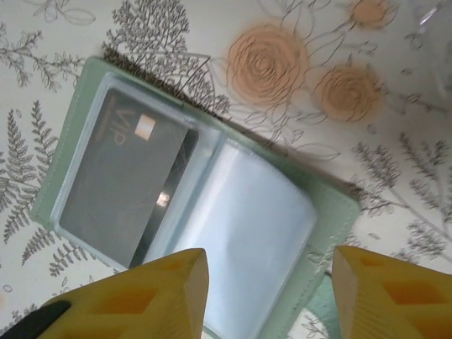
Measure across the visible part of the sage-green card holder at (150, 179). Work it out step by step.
Actual size: about 16.5 cm
Edges: (58, 142), (328, 289)
Apparent size = sqrt((328 - 58)^2 + (289 - 142)^2) = 307 px
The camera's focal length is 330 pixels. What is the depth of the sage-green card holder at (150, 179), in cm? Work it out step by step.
Distance = focal length * actual size / apparent size = 330 * 16.5 / 307 = 17.7 cm
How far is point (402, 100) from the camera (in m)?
0.15
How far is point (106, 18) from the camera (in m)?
0.18
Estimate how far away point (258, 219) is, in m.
0.17
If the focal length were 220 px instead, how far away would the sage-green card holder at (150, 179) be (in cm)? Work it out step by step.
Distance = focal length * actual size / apparent size = 220 * 16.5 / 307 = 11.8 cm
